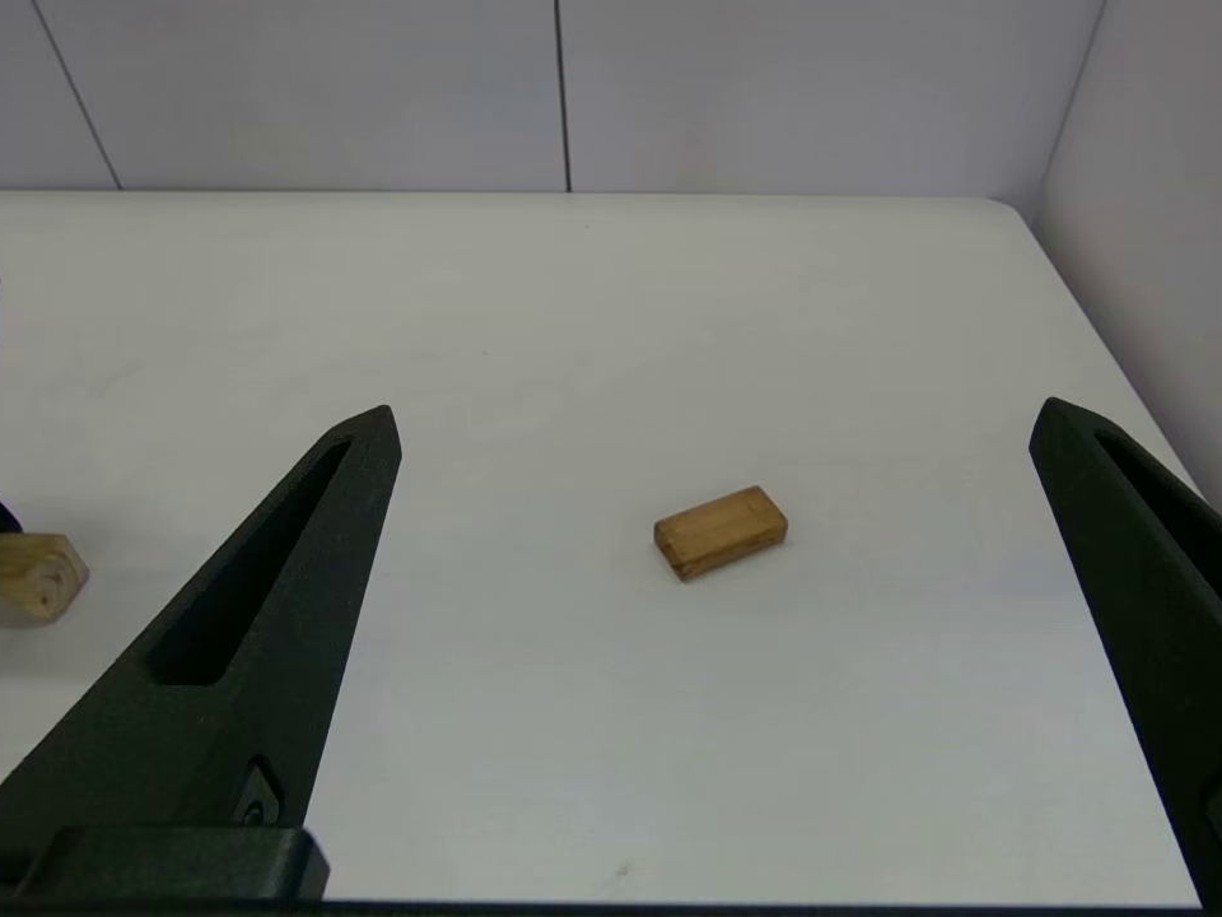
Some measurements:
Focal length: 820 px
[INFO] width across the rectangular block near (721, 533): 3.2 cm.
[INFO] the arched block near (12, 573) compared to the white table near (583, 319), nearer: The arched block.
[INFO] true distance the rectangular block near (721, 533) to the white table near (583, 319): 24.1 cm.
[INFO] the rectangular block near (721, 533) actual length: 6.3 cm.
